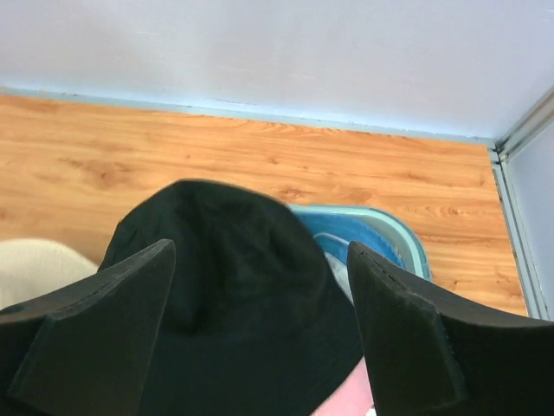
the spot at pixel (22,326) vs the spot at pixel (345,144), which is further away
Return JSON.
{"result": "spot at pixel (345,144)"}
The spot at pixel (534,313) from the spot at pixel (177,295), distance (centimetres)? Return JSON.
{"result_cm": 53.1}
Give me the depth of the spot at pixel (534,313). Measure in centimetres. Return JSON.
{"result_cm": 50.1}
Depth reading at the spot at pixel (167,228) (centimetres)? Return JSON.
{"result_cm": 27.1}
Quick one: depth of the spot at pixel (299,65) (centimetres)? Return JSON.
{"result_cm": 55.4}
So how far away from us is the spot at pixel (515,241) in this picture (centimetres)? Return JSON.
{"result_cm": 55.4}
